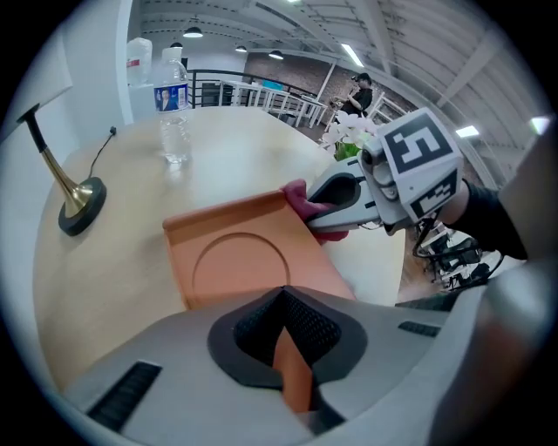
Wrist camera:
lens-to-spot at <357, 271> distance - 22.6 centimetres
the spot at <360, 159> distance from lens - 14.7 centimetres
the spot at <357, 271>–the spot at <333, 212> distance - 15.5 centimetres
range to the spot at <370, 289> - 21.0 centimetres
